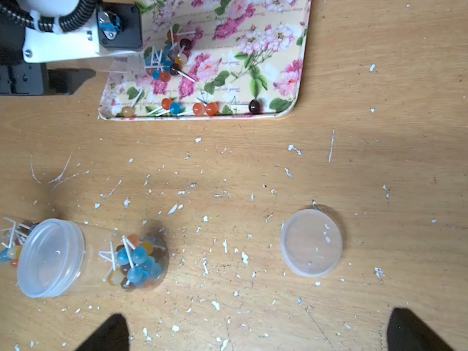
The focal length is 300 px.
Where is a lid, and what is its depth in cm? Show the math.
Location: (311, 243)
Edges: (286, 264), (335, 223)
Apparent span = √((335 − 286)² + (264 − 223)²) = 64 px
True span ≈ 5.6 cm
Distance from the camera = focal length × true span / apparent span = 300 × 5.6 / 64 = 26.2 cm
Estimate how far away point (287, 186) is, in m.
0.296
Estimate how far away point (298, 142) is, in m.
0.307
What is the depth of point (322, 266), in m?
0.257
